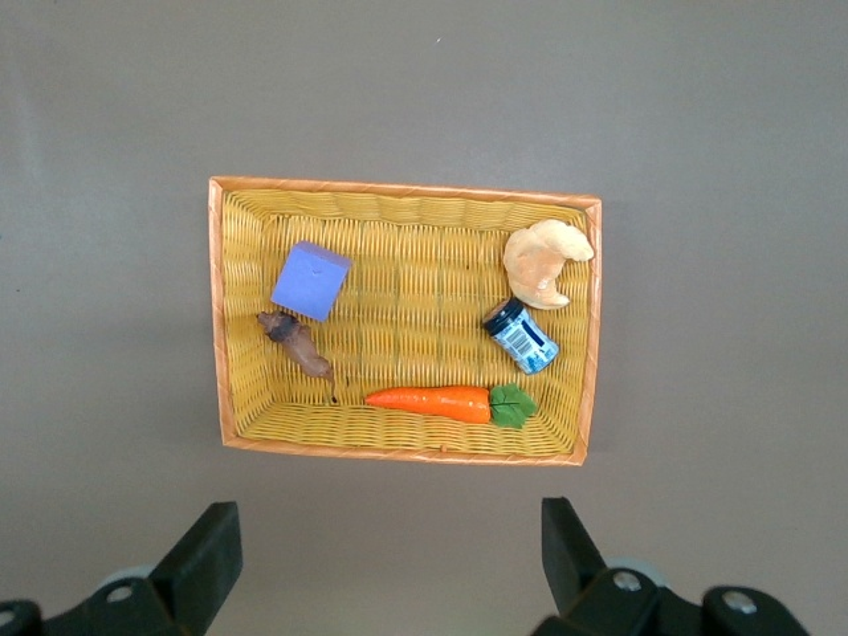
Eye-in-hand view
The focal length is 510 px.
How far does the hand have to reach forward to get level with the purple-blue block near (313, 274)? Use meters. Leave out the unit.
0.358
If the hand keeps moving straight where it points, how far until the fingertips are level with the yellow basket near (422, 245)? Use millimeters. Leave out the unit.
413
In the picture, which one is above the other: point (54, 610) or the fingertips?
the fingertips
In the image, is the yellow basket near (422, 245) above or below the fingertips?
above
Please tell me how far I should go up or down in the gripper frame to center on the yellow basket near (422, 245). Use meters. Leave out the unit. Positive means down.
-0.094
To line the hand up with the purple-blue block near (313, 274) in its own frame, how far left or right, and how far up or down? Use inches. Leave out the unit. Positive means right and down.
-3.9, -2.5
